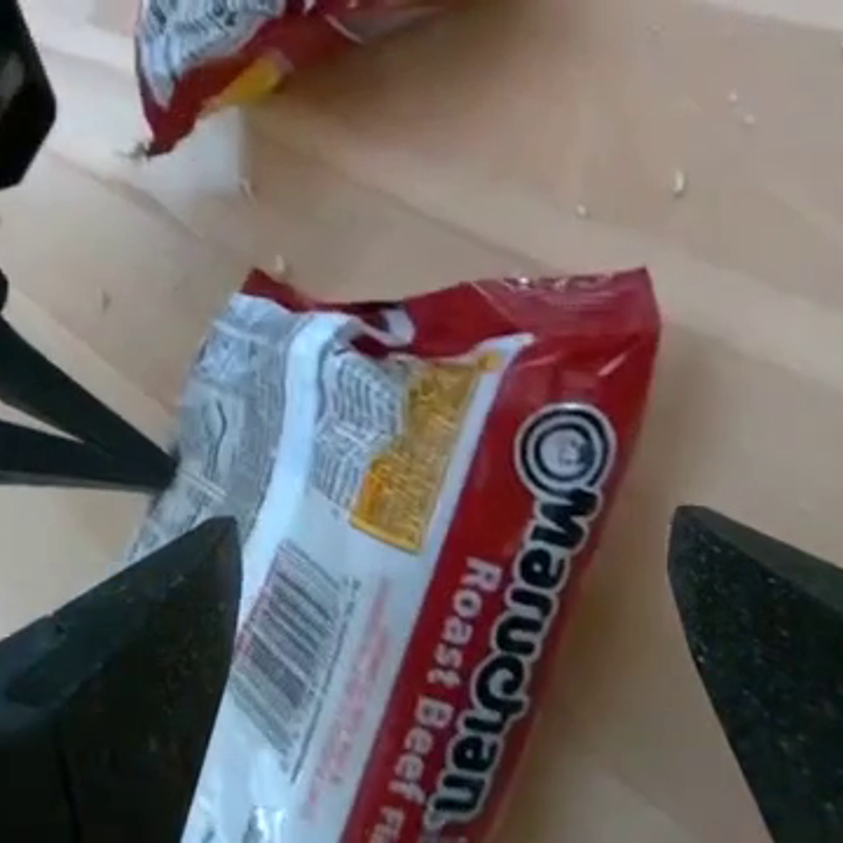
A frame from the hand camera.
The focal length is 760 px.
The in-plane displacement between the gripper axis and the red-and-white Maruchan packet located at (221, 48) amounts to 0.052 metres left and 0.077 metres up.
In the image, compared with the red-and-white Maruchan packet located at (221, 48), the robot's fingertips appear lower.
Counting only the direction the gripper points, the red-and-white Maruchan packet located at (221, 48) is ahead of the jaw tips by 0.114 metres.
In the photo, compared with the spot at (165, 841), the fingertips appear higher.
